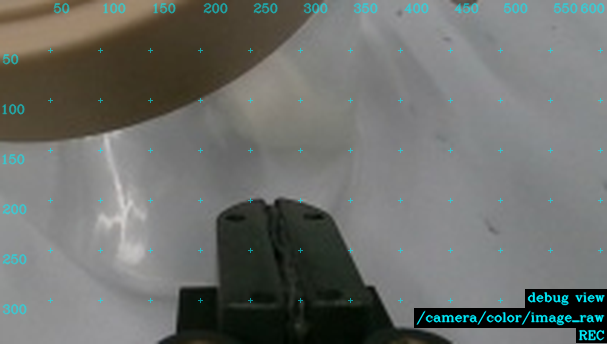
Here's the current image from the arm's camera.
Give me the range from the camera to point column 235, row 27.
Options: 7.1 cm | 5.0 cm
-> 7.1 cm
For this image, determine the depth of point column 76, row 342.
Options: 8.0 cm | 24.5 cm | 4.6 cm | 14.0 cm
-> 14.0 cm
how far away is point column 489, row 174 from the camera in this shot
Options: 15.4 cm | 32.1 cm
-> 15.4 cm
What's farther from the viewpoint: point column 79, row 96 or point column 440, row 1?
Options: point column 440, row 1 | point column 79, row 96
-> point column 440, row 1
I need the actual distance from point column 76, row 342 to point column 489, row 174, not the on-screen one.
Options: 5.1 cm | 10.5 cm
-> 10.5 cm
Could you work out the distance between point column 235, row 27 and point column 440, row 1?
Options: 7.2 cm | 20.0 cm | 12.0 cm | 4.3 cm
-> 12.0 cm
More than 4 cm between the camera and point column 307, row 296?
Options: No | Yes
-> Yes
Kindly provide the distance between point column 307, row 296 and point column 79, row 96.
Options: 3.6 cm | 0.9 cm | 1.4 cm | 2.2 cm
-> 3.6 cm
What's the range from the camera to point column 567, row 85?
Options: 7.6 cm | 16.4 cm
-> 16.4 cm
